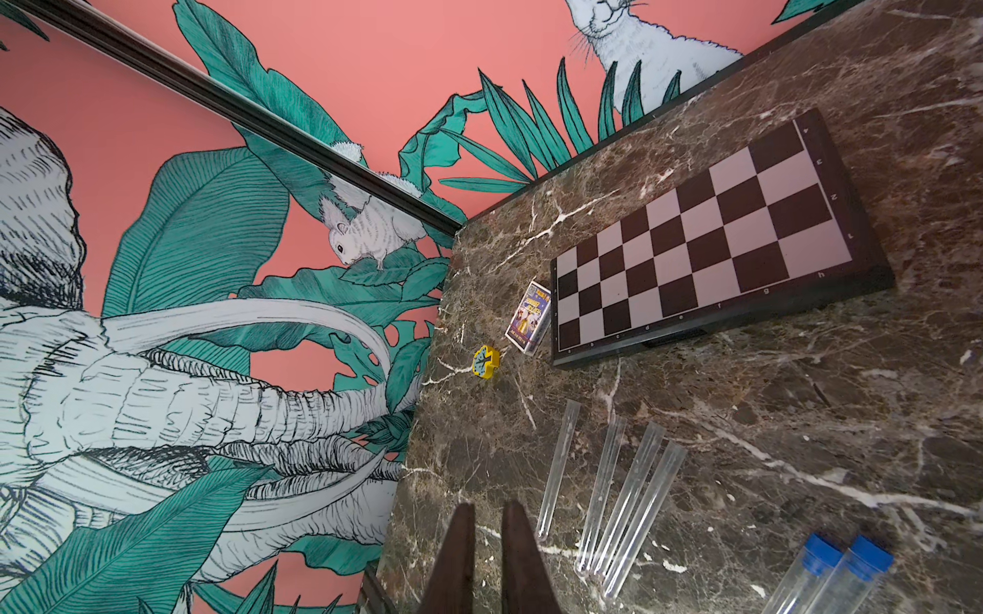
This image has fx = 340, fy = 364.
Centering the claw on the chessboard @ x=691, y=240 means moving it 0.189 m right and 0.003 m up.
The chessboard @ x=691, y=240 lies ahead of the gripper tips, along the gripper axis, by 0.257 m.
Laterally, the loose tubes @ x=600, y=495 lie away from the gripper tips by 0.115 m right.
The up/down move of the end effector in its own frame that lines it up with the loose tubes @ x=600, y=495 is 0.221 m down.
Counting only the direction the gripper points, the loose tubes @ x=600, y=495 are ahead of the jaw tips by 0.176 m.
